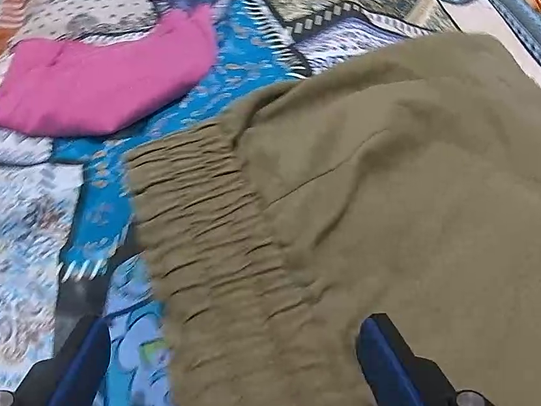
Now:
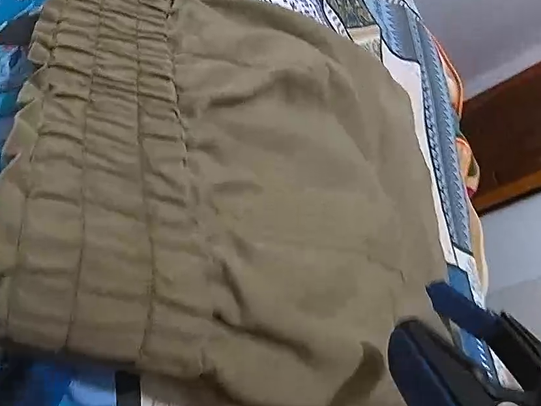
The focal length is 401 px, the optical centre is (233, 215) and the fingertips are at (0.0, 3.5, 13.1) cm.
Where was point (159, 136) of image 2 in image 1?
[283, 309]
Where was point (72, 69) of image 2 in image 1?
[189, 287]
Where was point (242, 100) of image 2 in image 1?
[342, 214]
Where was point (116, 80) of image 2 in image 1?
[228, 274]
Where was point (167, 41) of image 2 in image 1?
[253, 200]
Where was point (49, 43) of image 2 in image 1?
[161, 272]
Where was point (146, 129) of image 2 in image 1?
[271, 309]
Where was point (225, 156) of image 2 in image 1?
[348, 284]
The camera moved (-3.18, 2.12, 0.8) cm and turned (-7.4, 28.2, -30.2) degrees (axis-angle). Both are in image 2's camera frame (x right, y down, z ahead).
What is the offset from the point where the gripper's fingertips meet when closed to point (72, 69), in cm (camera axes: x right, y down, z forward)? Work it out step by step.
In image 1: (189, 287)
Lens distortion: too large to triangulate
Depth by eye ≈ 11.3 cm
Right of the camera ≈ -5.1 cm
Down from the camera ≈ -4.6 cm
From the fingertips = (right, down, depth) - fingertips = (-5.1, -4.6, 11.3) - (0.0, 3.5, 13.1) = (-5.1, -8.1, -1.8) cm
Between the fingers? no
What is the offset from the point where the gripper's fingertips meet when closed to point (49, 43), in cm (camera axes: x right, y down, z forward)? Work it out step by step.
In image 1: (161, 272)
Lens distortion: too large to triangulate
Depth by eye ≈ 11.3 cm
Right of the camera ≈ -6.1 cm
Down from the camera ≈ -5.7 cm
From the fingertips = (right, down, depth) - fingertips = (-6.1, -5.7, 11.3) - (0.0, 3.5, 13.1) = (-6.1, -9.2, -1.8) cm
Between the fingers? no
